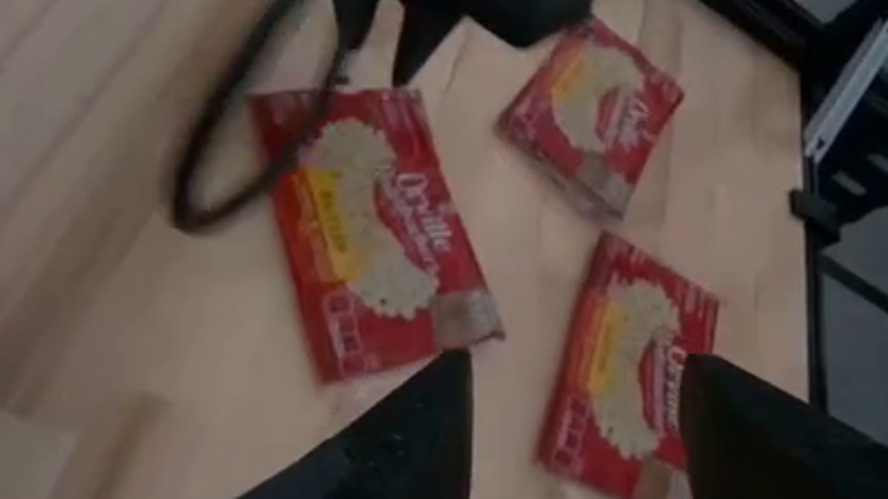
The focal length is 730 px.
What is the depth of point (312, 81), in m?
0.416
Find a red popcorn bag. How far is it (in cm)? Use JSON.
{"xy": [587, 117], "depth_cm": 51.0}
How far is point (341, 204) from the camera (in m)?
0.386
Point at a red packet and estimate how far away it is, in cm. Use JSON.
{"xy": [392, 292], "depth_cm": 38.2}
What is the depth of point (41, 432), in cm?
28.1
